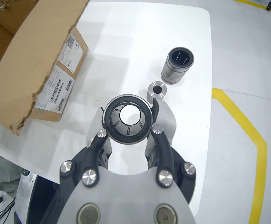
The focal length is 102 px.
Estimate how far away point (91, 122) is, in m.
0.25
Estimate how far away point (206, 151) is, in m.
0.21
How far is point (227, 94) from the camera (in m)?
0.82
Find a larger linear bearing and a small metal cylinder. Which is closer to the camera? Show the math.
Larger linear bearing: at (177, 65), depth: about 18.9 cm
Small metal cylinder: at (156, 91), depth: about 21.2 cm
Depths: 18.9 < 21.2
Answer: larger linear bearing
